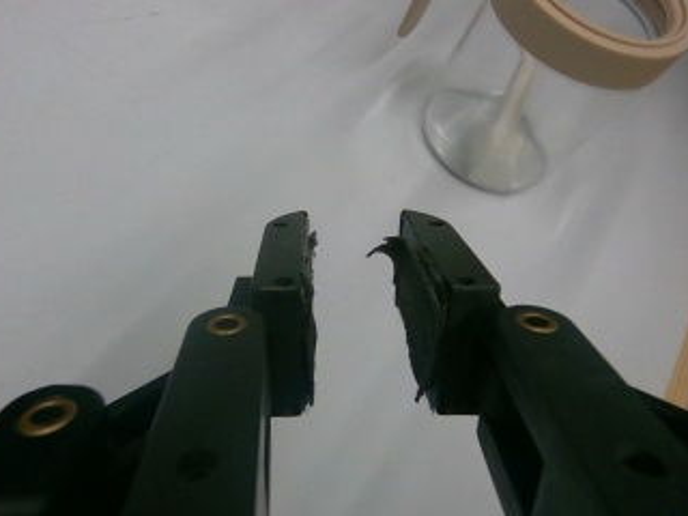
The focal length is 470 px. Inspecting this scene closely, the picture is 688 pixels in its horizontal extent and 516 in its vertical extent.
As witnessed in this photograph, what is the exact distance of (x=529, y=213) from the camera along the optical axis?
0.824ft

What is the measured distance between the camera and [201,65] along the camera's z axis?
239mm

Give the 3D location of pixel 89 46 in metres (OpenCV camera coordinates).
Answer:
(-0.128, -0.106, 0.227)

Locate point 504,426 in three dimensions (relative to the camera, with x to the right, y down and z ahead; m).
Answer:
(0.025, 0.026, 0.073)

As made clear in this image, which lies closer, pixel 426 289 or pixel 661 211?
pixel 426 289

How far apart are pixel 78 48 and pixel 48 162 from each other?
0.07 meters

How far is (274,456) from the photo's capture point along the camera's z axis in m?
0.17

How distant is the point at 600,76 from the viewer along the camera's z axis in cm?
18.0

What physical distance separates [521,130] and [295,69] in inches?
4.82

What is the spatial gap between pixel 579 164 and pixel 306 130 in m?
0.16

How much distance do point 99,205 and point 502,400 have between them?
18.2 cm

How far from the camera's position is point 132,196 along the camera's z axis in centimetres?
19.9

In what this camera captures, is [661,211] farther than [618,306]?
Yes

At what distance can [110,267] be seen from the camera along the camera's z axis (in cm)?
18.4

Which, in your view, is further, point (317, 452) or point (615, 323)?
point (615, 323)

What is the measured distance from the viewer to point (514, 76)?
0.644 feet

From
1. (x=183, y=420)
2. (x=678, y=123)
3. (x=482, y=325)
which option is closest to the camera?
(x=183, y=420)

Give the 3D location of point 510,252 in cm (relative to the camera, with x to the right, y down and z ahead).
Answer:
(8.3, -0.3, 23.7)

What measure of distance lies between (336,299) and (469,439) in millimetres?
79

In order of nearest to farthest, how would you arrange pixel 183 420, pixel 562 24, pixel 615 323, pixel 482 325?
pixel 183 420, pixel 482 325, pixel 562 24, pixel 615 323

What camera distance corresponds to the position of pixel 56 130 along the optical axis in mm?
204

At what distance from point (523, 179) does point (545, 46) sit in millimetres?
78

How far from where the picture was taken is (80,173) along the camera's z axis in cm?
19.8
